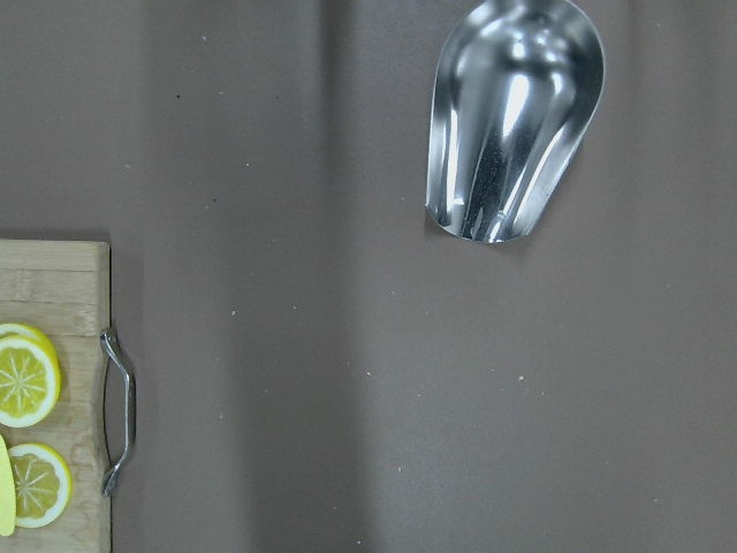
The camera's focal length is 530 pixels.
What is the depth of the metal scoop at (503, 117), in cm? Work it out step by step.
True span: about 9.2 cm
Endpoints: (432, 109), (585, 128)
Span in the image = sqrt((585 - 432)^2 + (128 - 109)^2) = 154 px
Distance = focal length * true span / span in the image = 530 * 9.2 / 154 = 31.7 cm
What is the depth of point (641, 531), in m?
0.35
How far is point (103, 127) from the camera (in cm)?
37.4
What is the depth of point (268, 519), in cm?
37.6
